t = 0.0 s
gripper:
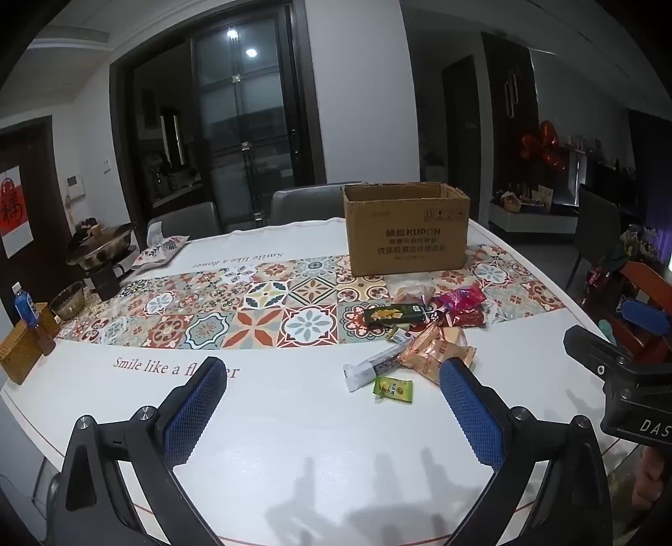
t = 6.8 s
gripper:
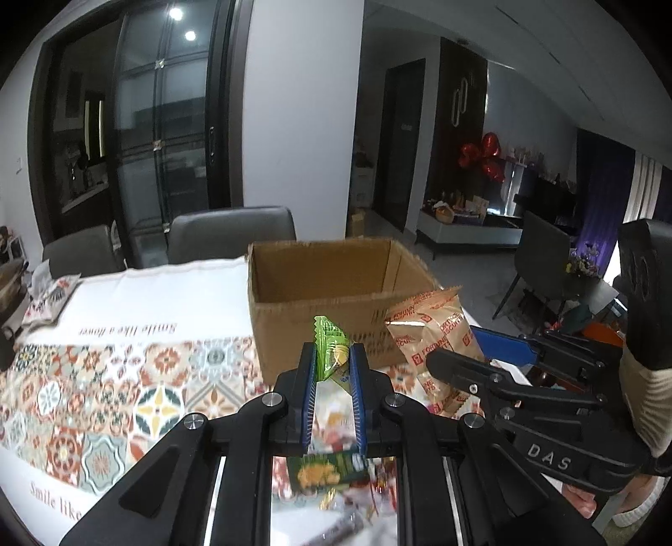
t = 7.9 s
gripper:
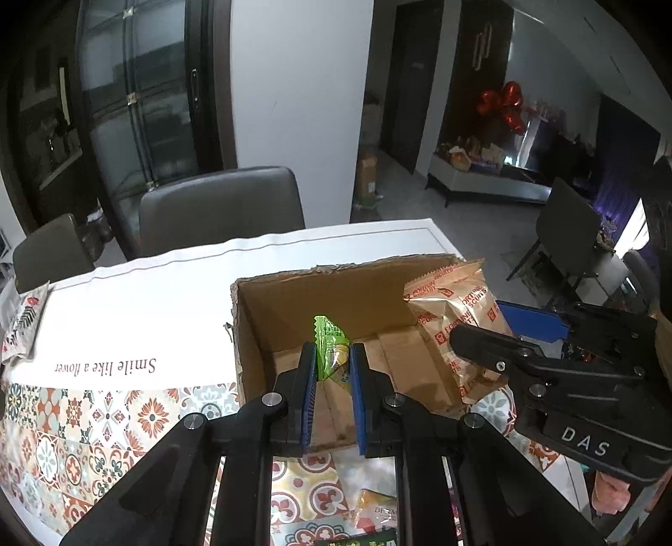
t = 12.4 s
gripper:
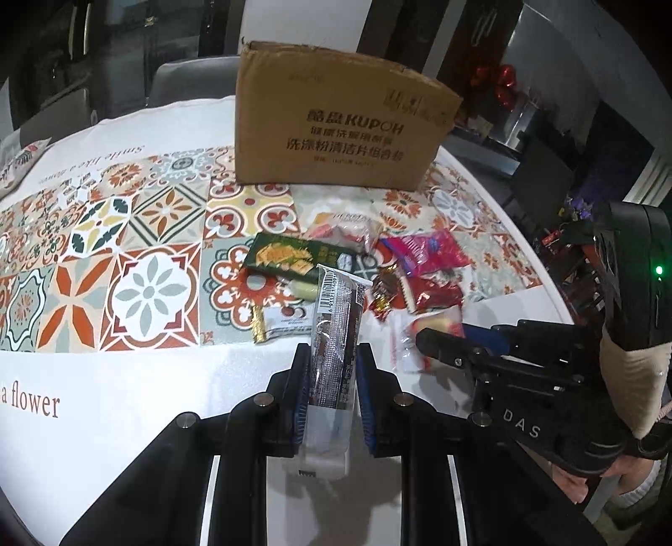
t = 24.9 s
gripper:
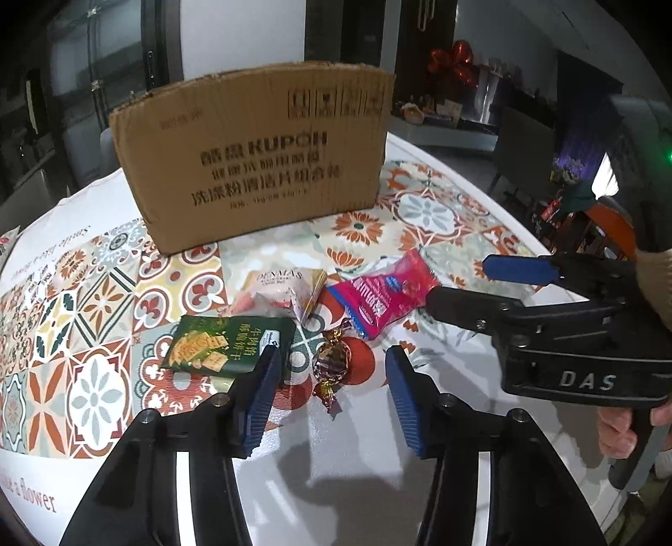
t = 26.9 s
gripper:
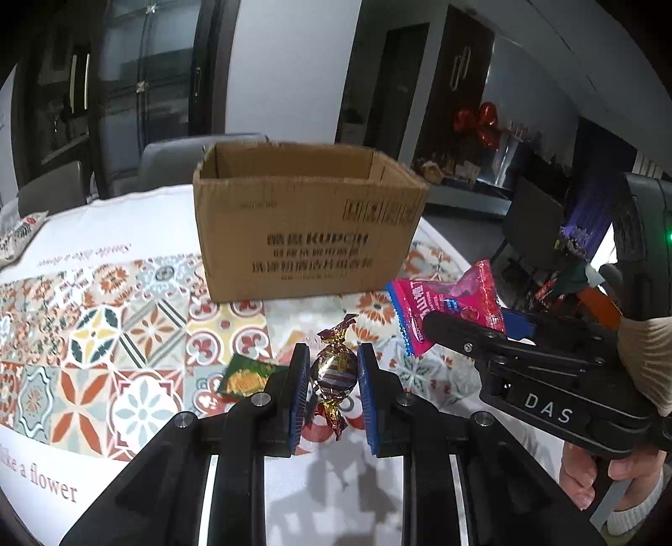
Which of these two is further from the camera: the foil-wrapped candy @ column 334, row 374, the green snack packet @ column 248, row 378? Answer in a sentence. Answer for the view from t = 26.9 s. The more distant is the green snack packet.
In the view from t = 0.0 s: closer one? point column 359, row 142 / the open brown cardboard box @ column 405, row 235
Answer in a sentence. It looks like the open brown cardboard box @ column 405, row 235 is nearer.
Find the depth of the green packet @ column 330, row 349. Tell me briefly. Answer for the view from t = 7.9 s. Estimated at 0.114 m.
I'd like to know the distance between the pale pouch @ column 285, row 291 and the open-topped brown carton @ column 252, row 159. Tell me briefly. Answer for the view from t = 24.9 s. roughly 0.110 m
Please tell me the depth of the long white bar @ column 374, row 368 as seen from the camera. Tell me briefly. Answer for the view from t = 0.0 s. 0.289 m from the camera.
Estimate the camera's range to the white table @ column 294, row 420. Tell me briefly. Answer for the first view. Estimated at 0.255 m.
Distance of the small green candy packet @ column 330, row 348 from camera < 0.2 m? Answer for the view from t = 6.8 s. Yes.
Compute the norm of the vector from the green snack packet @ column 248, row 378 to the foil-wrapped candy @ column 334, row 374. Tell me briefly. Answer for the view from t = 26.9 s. roughly 0.124 m
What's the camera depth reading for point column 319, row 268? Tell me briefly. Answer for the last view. Close to 0.280 m.
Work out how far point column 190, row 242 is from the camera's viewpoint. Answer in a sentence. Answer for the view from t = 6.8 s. Its depth is about 0.634 m.
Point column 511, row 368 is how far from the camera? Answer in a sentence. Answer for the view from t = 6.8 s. The depth is 0.370 m.
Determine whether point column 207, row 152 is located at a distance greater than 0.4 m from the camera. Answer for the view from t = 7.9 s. Yes.
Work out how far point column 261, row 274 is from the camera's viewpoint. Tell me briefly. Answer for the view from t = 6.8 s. Roughly 0.392 m.
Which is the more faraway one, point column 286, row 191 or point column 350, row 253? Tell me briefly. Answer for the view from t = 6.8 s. Point column 286, row 191, I'd say.
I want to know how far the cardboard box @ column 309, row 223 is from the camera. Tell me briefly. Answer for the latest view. Maybe 0.234 m.
